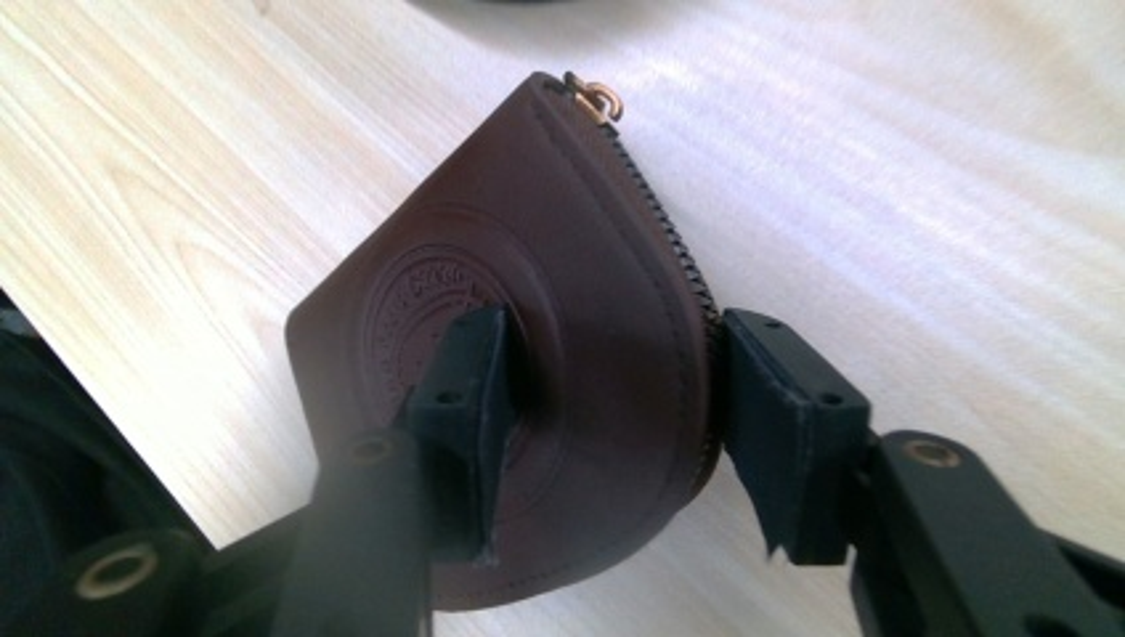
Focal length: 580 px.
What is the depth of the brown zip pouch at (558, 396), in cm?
10.8
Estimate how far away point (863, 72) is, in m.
0.12
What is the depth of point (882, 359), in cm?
12.7
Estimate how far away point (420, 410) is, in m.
0.07
